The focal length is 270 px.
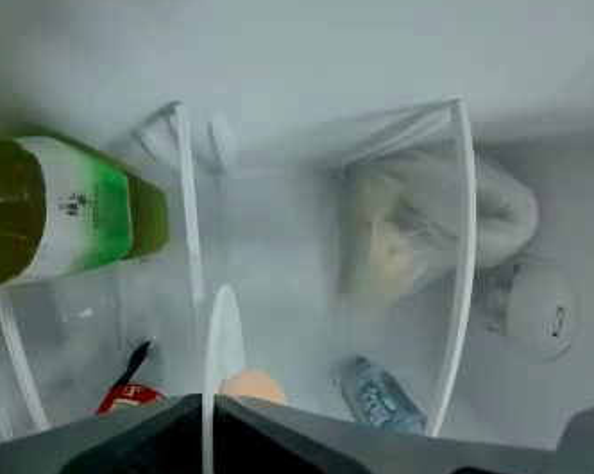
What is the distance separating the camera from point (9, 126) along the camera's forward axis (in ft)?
0.32

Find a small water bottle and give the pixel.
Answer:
(376, 394)

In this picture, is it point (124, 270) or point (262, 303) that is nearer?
point (124, 270)

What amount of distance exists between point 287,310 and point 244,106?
14.84 inches

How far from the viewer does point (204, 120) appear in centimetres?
18.9

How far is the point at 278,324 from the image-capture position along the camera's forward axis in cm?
48.2

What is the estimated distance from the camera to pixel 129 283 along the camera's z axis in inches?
14.23

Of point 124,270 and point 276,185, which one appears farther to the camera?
point 276,185

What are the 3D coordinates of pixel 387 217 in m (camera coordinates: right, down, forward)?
(0.123, -0.027, 0.380)

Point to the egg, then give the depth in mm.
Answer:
(258, 387), 134 mm

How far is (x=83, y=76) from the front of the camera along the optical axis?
0.09 m

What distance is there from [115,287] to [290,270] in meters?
0.29

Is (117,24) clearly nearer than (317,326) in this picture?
Yes

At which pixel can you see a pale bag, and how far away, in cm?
(428, 219), 36.1 cm

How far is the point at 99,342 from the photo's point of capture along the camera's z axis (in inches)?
12.76

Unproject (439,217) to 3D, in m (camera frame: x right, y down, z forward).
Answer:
(0.183, -0.026, 0.351)

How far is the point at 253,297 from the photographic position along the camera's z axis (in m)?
0.47

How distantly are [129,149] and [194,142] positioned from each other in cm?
6.0

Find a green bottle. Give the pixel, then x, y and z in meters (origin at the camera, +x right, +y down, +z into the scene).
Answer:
[9, 215], at (-0.131, -0.014, 0.081)

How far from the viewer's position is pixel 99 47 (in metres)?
0.08

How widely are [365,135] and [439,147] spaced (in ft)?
0.32

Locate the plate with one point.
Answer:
[220,346]
